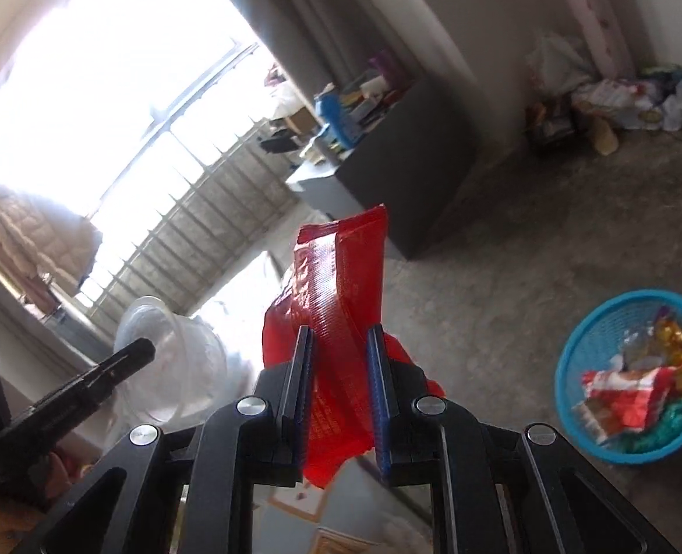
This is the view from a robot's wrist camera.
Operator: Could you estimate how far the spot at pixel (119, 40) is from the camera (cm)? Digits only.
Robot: 170.8
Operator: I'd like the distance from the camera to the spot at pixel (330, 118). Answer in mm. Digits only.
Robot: 981
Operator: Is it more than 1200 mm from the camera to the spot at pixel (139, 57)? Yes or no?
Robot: yes
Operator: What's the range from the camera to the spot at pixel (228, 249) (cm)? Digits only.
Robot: 244.4
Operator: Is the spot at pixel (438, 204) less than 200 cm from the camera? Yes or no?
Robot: yes
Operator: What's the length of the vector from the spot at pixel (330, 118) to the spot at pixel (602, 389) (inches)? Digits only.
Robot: 37.6
